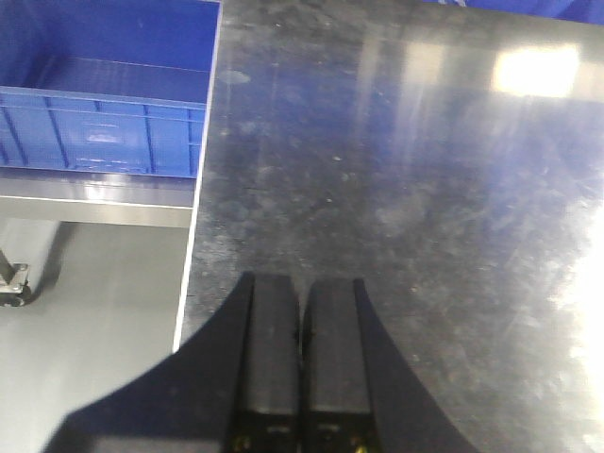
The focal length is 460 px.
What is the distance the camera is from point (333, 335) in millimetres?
92

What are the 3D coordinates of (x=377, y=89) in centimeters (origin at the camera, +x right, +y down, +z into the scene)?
(7.1, -9.9, 39.2)

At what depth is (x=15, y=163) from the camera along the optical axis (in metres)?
0.76

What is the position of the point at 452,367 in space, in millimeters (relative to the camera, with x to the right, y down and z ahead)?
(83, 84, 246)

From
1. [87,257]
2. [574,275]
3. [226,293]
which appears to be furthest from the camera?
[87,257]

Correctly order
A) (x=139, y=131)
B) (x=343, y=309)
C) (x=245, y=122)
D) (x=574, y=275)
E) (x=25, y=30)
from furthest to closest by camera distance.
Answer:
1. (x=25, y=30)
2. (x=139, y=131)
3. (x=245, y=122)
4. (x=574, y=275)
5. (x=343, y=309)

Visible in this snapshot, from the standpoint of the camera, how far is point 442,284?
27.7 centimetres

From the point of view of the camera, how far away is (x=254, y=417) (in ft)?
0.25

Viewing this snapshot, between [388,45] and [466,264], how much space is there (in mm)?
239

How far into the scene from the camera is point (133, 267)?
1148mm

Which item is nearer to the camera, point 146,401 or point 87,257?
point 146,401

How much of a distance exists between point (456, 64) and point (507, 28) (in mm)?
108

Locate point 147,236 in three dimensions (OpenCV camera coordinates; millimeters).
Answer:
(-376, 76, 1211)

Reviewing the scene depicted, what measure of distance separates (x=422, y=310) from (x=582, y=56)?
371 mm

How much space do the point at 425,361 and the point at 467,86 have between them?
0.869ft

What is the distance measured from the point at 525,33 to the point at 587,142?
0.17 m

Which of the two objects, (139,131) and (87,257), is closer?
(139,131)

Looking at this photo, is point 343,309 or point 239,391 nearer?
point 239,391

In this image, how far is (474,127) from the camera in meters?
0.38

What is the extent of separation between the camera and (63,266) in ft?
3.69

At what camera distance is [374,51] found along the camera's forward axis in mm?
428

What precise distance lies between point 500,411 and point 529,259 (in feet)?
0.34

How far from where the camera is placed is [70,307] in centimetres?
106.1
